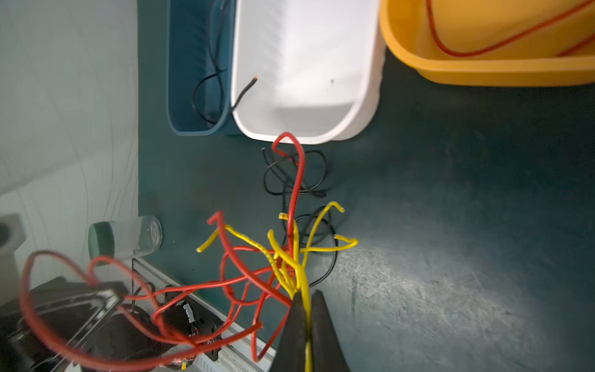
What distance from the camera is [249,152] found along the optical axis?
13.32 inches

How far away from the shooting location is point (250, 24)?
0.814 ft

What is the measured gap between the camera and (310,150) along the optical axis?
26.7 cm

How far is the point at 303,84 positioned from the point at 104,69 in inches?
23.59

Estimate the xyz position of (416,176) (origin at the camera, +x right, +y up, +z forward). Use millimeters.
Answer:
(113, 9, 197)

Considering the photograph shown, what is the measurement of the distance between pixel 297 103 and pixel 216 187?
0.698 ft

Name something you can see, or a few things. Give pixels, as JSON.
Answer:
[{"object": "yellow cable", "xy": [300, 270]}]

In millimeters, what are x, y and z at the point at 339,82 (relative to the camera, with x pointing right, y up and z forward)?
(48, 110, 238)

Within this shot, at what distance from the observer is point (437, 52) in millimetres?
179

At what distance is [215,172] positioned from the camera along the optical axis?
39.4cm

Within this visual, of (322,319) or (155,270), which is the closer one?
(322,319)

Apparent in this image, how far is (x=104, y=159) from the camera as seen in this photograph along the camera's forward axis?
22.91 inches

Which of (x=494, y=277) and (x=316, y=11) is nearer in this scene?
(x=494, y=277)

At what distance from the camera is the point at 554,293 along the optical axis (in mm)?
145

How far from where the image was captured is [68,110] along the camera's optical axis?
0.526 m

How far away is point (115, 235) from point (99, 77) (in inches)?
15.18

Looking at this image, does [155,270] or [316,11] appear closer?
[316,11]

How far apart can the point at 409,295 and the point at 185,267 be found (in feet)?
1.440
